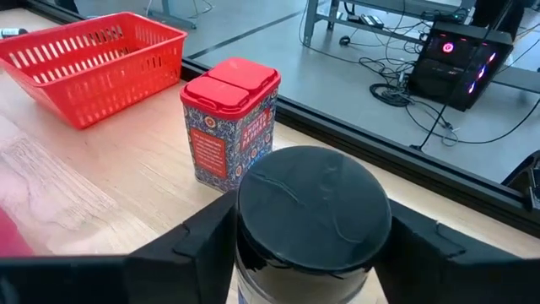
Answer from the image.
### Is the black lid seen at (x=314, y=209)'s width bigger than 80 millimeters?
No

